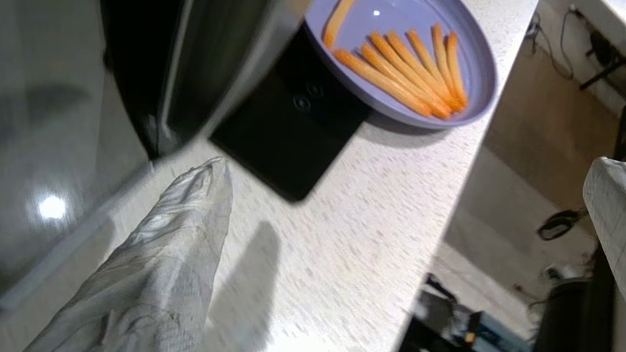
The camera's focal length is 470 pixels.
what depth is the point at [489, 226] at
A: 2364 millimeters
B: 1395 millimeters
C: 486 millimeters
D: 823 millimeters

B

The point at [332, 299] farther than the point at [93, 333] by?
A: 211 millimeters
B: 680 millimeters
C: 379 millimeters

A

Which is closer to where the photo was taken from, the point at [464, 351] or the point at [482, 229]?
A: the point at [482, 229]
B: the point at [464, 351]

B

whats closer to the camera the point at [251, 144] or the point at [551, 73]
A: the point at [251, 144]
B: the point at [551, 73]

A

